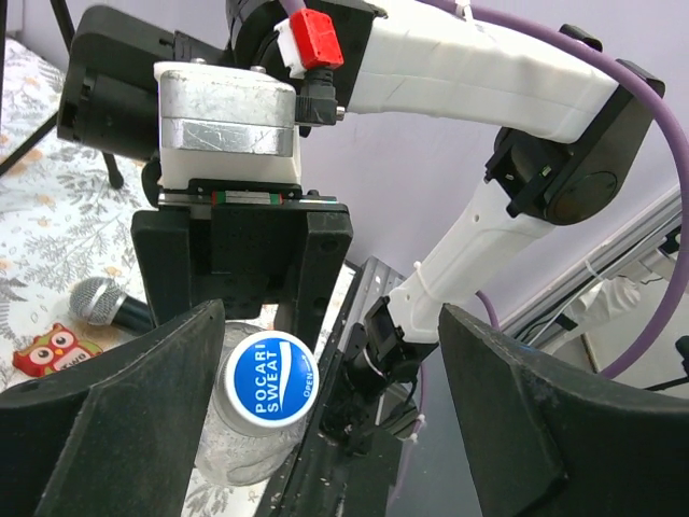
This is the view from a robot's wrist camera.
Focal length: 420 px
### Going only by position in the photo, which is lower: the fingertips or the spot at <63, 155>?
the fingertips

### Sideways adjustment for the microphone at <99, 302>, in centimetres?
left 23.5 cm

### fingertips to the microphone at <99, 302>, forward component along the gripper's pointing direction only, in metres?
0.153 m

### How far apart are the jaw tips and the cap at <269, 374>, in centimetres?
3.4 cm

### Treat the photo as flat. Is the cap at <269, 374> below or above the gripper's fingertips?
below

